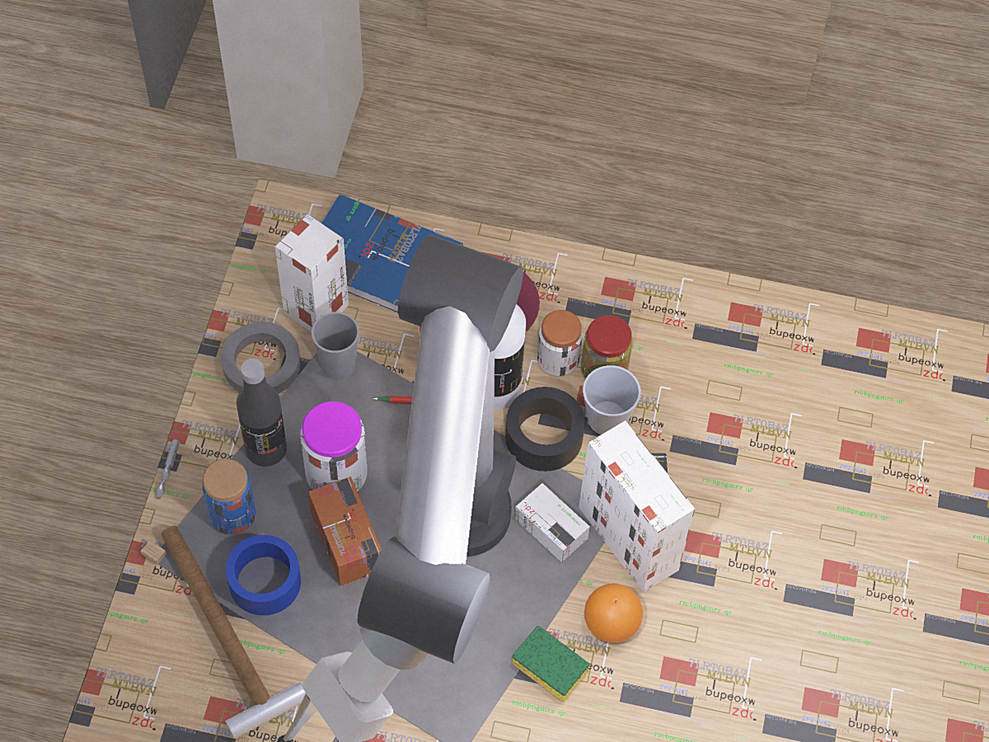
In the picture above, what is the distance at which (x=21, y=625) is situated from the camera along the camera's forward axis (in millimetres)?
3550

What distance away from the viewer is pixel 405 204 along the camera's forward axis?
13.247ft

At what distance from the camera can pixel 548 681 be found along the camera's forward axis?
8.423 ft

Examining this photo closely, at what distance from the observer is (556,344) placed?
275.5 centimetres

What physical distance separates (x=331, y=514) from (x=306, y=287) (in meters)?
0.340

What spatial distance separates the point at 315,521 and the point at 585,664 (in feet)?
1.418

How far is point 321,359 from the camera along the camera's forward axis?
2.776 m

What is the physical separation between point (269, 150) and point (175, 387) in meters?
0.567

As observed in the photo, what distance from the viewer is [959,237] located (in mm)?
4032

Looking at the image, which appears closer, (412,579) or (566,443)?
(412,579)

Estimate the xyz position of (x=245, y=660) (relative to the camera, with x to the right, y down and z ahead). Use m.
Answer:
(-0.335, 0.389, 2.575)

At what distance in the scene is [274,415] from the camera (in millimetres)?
2637

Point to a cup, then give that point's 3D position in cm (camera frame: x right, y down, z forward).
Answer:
(336,344), at (-23.2, -3.9, 282.2)

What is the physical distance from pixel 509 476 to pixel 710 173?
5.377ft

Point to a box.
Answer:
(635, 506)

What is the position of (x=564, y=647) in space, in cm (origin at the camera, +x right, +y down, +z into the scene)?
(9.5, 37.3, 259.2)

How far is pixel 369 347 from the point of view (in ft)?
9.355

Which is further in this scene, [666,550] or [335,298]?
[335,298]

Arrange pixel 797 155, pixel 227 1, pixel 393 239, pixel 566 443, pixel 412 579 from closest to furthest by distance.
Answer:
pixel 412 579 < pixel 566 443 < pixel 393 239 < pixel 227 1 < pixel 797 155
